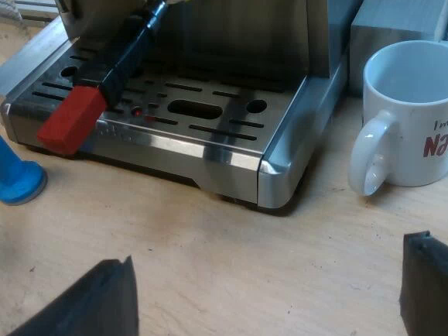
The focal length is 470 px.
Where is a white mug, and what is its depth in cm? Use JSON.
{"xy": [415, 112], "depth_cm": 35.1}
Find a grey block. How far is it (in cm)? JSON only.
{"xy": [402, 12], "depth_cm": 45.3}
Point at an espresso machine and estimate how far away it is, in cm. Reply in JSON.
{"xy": [232, 147], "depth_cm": 39.8}
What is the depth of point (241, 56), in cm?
47.4
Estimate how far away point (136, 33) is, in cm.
34.6
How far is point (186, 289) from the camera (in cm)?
38.2
